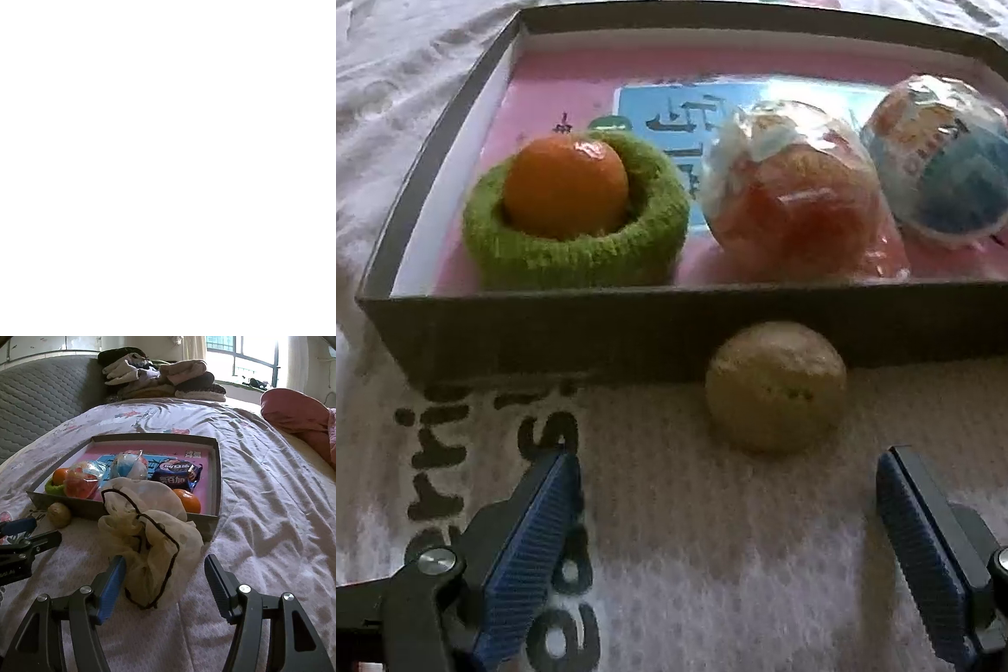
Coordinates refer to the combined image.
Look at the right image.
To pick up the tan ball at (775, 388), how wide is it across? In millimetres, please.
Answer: 33
